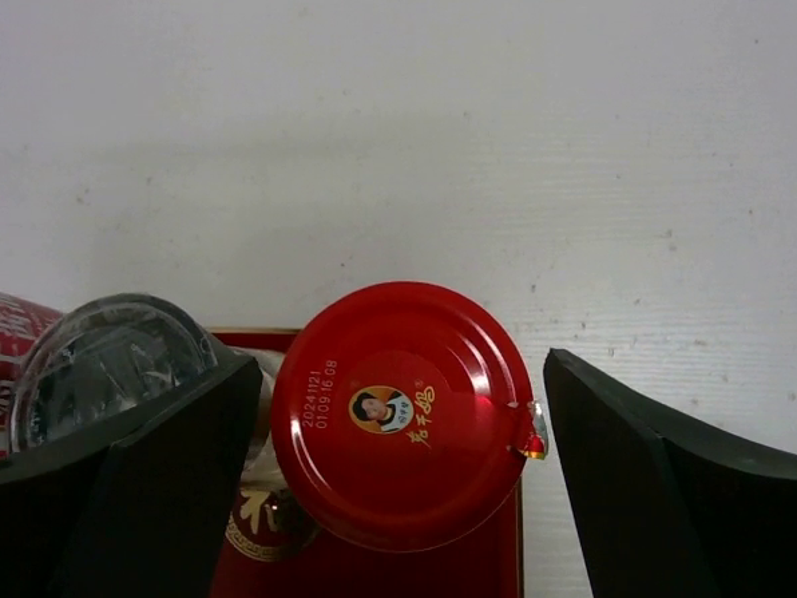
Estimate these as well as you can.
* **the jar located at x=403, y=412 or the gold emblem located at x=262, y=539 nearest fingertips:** the jar
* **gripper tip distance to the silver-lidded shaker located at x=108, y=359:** 0.079 m
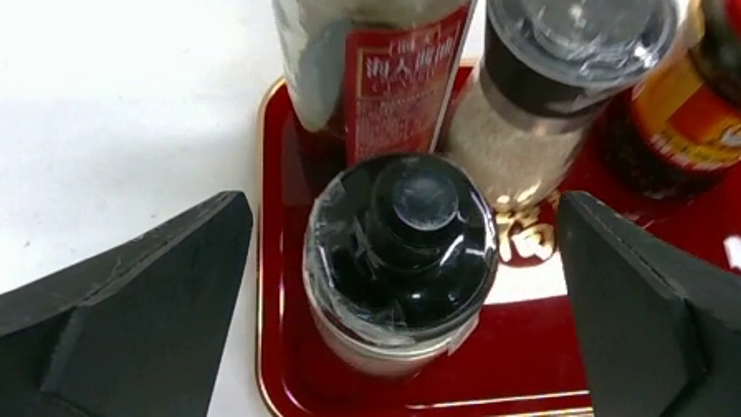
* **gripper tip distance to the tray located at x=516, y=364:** 0.165 m
